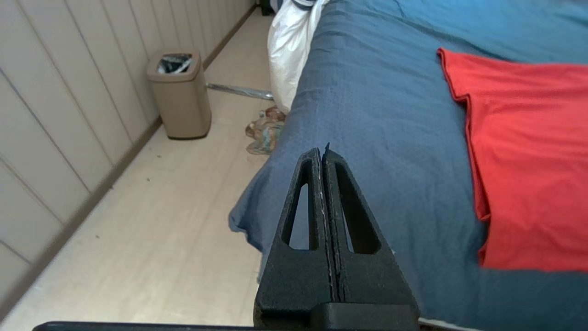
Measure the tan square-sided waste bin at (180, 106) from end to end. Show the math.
Actual size ≈ 32.6 cm
Endpoints: (171, 49), (186, 139)
Size in the image = √((186 - 171)² + (139 - 49)²) = 91 px
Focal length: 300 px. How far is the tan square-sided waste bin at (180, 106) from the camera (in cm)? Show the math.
Depth = focal length · actual size / size in the image = 300 · 32.6 / 91 = 107.5 cm
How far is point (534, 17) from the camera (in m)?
0.681
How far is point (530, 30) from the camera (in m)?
0.632
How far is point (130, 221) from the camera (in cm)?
87.9
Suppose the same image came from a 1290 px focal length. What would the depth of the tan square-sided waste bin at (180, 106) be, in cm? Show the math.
Depth = focal length · actual size / size in the image = 1290 · 32.6 / 91 = 462.1 cm
